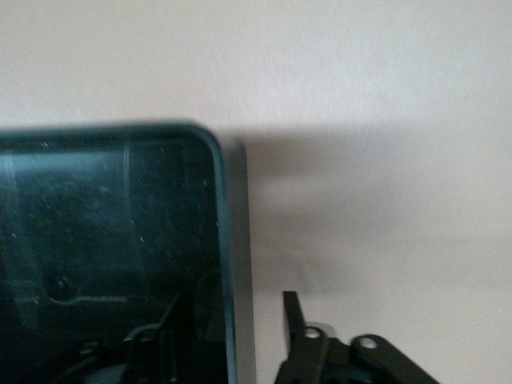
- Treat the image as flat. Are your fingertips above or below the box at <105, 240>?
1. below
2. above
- 1. below
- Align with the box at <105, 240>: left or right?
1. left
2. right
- 1. left
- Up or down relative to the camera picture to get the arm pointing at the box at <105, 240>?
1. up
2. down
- 1. up
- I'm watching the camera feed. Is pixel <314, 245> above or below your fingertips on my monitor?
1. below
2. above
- 2. above
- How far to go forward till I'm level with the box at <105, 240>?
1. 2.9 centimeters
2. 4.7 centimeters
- 2. 4.7 centimeters
